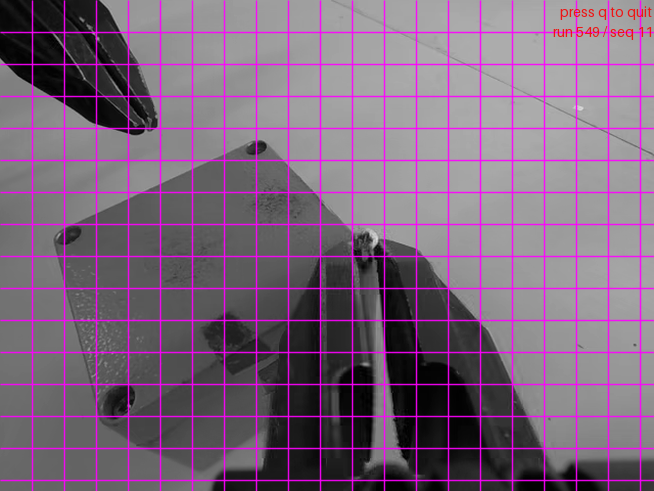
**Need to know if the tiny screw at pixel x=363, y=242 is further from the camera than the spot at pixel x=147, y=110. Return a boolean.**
false

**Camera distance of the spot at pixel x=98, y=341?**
around 100 mm

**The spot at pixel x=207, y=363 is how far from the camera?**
around 93 mm

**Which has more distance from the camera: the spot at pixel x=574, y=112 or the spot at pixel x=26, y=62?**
the spot at pixel x=574, y=112

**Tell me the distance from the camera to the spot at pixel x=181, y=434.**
around 105 mm

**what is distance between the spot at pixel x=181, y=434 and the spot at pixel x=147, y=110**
around 95 mm

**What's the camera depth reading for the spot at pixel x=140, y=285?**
around 109 mm

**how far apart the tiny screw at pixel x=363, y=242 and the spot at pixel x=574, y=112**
around 212 mm

